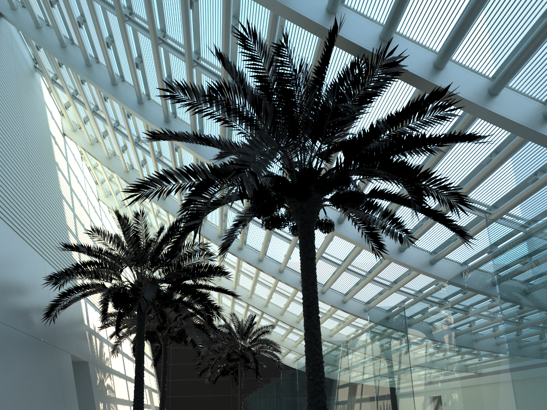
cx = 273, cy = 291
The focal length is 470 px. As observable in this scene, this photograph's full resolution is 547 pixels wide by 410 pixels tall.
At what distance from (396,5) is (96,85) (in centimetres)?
982

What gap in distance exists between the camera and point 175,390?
3539 centimetres

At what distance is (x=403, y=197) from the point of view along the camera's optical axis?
7117 mm

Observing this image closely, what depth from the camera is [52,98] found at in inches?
737

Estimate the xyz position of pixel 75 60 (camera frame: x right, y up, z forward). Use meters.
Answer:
(-5.78, 6.73, 13.56)

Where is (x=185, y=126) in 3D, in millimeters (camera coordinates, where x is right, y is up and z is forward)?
(-2548, 4768, 13421)

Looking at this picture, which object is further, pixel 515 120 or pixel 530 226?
pixel 515 120

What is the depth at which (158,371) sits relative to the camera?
35.6 meters

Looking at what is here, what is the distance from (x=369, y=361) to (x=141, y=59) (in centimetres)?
992

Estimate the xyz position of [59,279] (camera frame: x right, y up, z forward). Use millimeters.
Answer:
(-4903, 278, 10674)

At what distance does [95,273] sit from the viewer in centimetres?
1134

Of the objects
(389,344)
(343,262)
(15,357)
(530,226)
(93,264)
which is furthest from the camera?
(343,262)

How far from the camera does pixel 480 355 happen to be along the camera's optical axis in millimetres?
4456

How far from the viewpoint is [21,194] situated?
39.6ft

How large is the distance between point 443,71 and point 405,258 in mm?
6398

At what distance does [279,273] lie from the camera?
62.4 ft

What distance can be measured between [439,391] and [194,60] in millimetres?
9037

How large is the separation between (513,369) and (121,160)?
18.1 meters

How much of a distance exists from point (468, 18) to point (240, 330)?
1974 cm

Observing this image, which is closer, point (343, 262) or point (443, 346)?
point (443, 346)

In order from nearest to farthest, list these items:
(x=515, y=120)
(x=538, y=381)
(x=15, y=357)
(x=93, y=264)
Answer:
1. (x=538, y=381)
2. (x=515, y=120)
3. (x=15, y=357)
4. (x=93, y=264)

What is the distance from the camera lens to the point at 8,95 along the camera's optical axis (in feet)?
42.0
